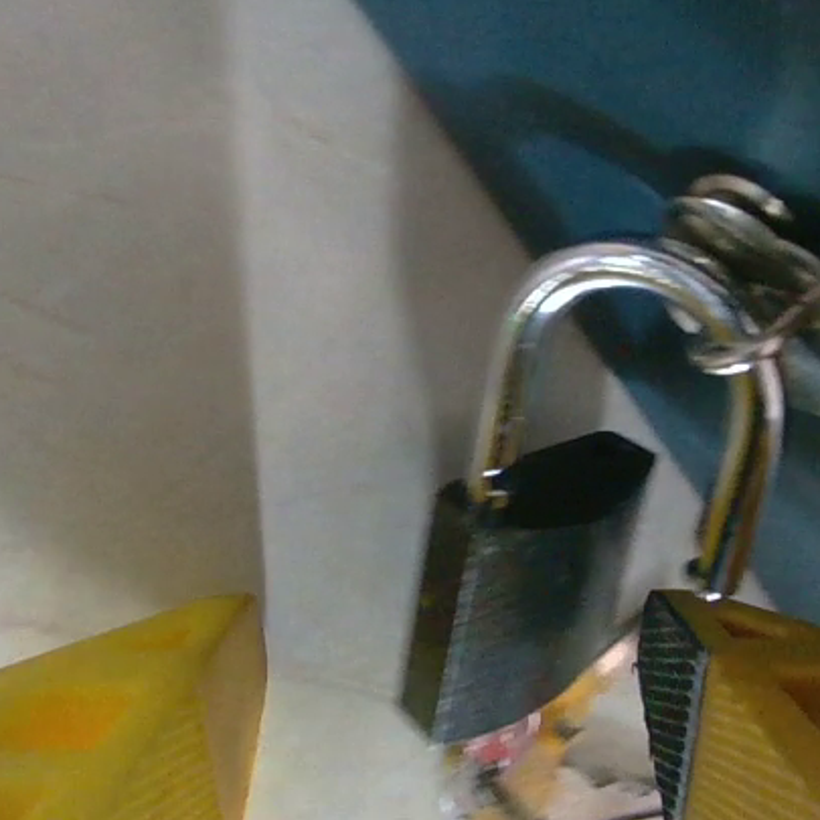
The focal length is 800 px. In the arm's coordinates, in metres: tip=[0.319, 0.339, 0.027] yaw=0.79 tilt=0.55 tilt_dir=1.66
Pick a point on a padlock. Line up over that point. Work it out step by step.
Padlock: at (519, 616)
Going straight down, the gripper lands at: (454, 638)
Offset right in the picture ≈ 0.004 m
Offset up in the picture ≈ 0.006 m
Picture right, in the arm's axes = (cos(yaw), sin(yaw)) = (cos(0.79), sin(0.79)) = (0.704, 0.710)
Picture up, in the arm's axes = (-sin(yaw), cos(yaw)) = (-0.710, 0.704)
Move = offset right × picture right + offset up × picture up = 0.004 × (0.704, 0.710) + 0.006 × (-0.710, 0.704) = (-0.001, 0.007) m
Target = tip + move = (0.319, 0.339) + (-0.001, 0.007) = (0.318, 0.346) m
Length of the move = √((-0.001)² + 0.007²) = 0.007 m
Lined up to begin with (within 0.02 m)? 0.007 < 0.02, so yes
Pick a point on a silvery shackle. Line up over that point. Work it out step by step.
Silvery shackle: at (614, 266)
Going straight down, the gripper lands at: (454, 638)
Offset right in the picture ≈ 0.005 m
Offset up in the picture ≈ 0.043 m
Picture right, in the arm's axes = (cos(yaw), sin(yaw)) = (cos(0.79), sin(0.79)) = (0.704, 0.710)
Picture up, in the arm's axes = (-sin(yaw), cos(yaw)) = (-0.710, 0.704)
Move = offset right × picture right + offset up × picture up = 0.005 × (0.704, 0.710) + 0.043 × (-0.710, 0.704) = (-0.027, 0.034) m
Target = tip + move = (0.319, 0.339) + (-0.027, 0.034) = (0.292, 0.373) m
Length of the move = √((-0.027)² + 0.034²) = 0.043 m
Lined up to begin with (within 0.02 m)? 0.043 ≥ 0.02, so no
